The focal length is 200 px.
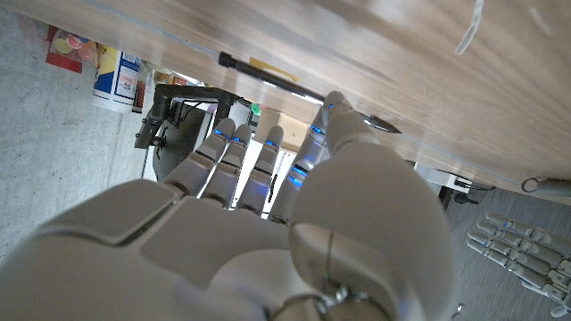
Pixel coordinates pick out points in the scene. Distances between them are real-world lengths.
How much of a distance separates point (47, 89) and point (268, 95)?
31.52 inches

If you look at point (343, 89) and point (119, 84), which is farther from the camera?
point (119, 84)

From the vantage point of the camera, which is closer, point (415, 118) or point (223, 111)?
point (415, 118)

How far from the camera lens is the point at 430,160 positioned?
1.773 ft

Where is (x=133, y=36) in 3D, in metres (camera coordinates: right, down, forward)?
(-0.201, -0.162, 0.268)

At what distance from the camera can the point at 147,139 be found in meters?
0.731

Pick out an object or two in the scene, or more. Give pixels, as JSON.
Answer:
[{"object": "pen", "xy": [294, 86]}]

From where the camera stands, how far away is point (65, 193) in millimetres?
868

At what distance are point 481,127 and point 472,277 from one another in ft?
7.035

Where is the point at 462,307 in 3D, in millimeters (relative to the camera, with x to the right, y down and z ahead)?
(1480, 1074, 1617)

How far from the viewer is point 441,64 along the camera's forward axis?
12.0 centimetres

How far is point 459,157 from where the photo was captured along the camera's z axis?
1.249 feet

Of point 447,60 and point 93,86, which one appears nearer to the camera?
point 447,60

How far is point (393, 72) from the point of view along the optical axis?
147 mm

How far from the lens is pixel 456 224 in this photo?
1741mm

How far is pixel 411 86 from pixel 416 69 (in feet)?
0.086

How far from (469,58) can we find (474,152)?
28.6 centimetres

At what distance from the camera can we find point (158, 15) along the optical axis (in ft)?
0.581
